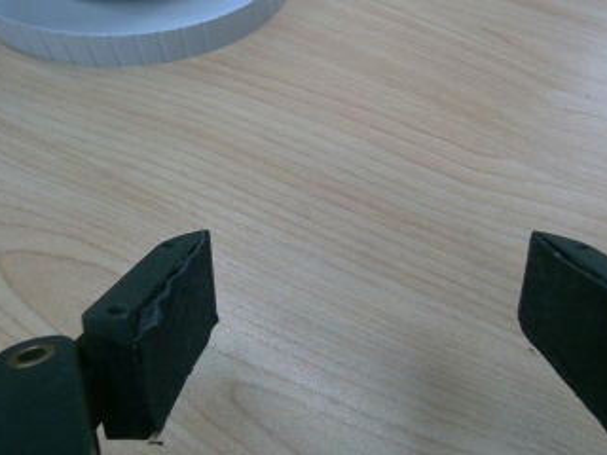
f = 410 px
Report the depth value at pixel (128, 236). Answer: Approximately 14.4 cm.
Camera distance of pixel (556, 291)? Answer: Pixel (556, 291) sits about 7.7 cm away.
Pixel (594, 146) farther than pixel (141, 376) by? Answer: Just about 10.9 cm.
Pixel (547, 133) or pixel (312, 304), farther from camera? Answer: The farther one is pixel (547, 133).
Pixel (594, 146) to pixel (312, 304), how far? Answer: About 14.5 cm apart.
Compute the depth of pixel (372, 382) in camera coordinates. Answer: It's about 11.8 cm away.
